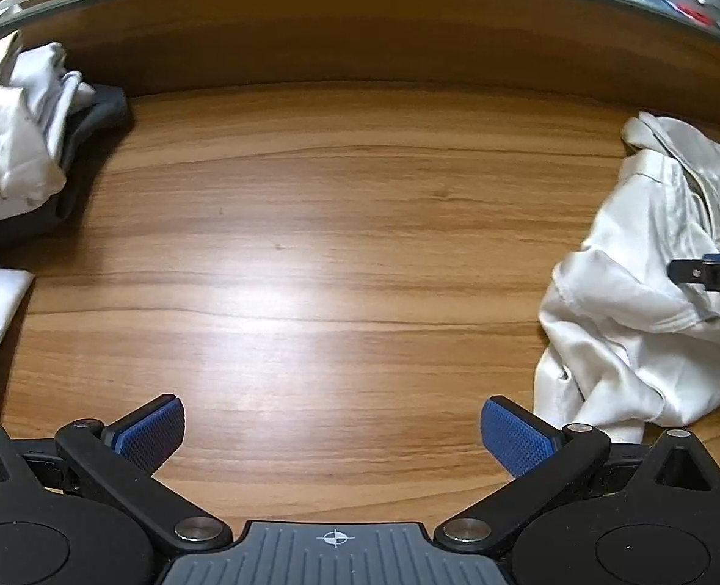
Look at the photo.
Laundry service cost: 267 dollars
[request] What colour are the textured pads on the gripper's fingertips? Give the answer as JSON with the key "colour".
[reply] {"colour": "blue"}
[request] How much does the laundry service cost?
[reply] 267 dollars
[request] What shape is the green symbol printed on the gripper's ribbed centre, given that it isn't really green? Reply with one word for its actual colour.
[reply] White
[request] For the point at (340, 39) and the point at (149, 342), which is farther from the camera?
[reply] The point at (340, 39)
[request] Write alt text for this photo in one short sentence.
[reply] A gripper faces a mostly bare wood-grain surface with crumpled fabric at the sides.
